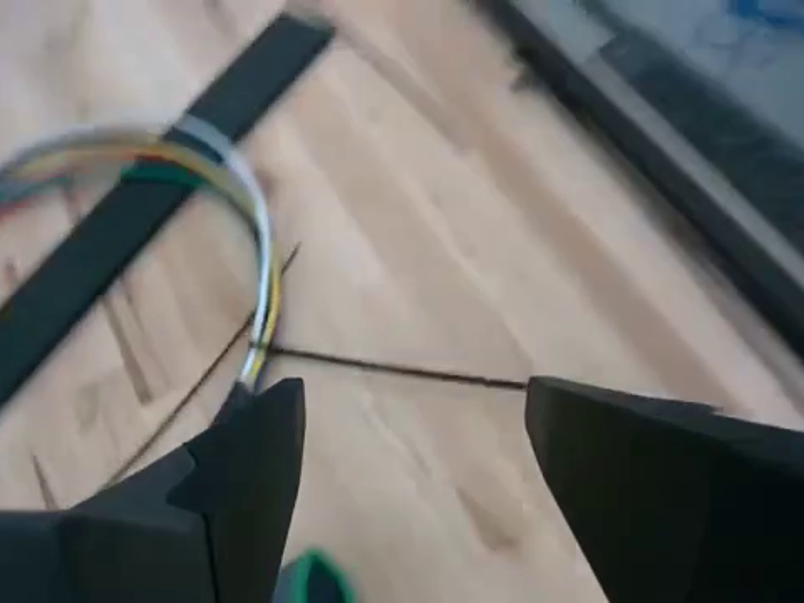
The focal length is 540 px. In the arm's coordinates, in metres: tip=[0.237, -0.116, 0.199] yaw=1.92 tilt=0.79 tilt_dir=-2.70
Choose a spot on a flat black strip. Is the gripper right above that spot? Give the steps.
Flat black strip: at (79, 285)
Going straight down, the gripper lands at: (417, 493)
Error right in the image: about -0.225 m
Error up in the image: about 0.134 m
Image right, in the arm's axes = (cos(yaw), sin(yaw)) = (cos(1.92), sin(1.92)) = (-0.342, 0.940)
Image up, in the arm's axes = (-sin(yaw), cos(yaw)) = (-0.940, -0.342)
Move = error right * image right + error up * image up = -0.225 * (-0.342, 0.940) + 0.134 * (-0.940, -0.342) = (-0.049, -0.257) m
Goal = tip + move = (0.237, -0.116) + (-0.049, -0.257) = (0.188, -0.373) m
Distance to move = sqrt((-0.049)^2 + (-0.257)^2) = 0.262 m
Lined up (within 0.02 m)? 0.262 >= 0.02, so no
